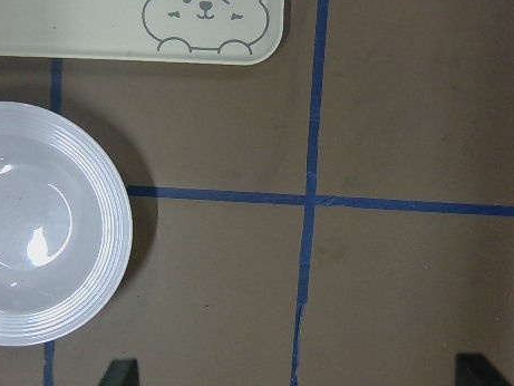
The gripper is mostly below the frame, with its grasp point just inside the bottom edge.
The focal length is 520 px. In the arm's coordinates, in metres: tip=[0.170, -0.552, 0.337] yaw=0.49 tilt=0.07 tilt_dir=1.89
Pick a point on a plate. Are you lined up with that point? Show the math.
Plate: pixel (10, 223)
Going straight down, the gripper lands at: (265, 227)
Error right in the image ~ -0.241 m
Error up in the image ~ 0.009 m
Image right, in the arm's axes = (cos(yaw), sin(yaw)) = (cos(0.49), sin(0.49)) = (0.882, 0.471)
Image up, in the arm's axes = (-sin(yaw), cos(yaw)) = (-0.471, 0.882)
Move = error right * image right + error up * image up = -0.241 * (0.882, 0.471) + 0.009 * (-0.471, 0.882) = (-0.217, -0.106) m
New position = tip + move = (0.170, -0.552) + (-0.217, -0.106) = (-0.047, -0.658) m
Length of the move = sqrt((-0.217)**2 + (-0.106)**2) = 0.242 m
Lined up (within 0.02 m)? 0.242 >= 0.02, so no
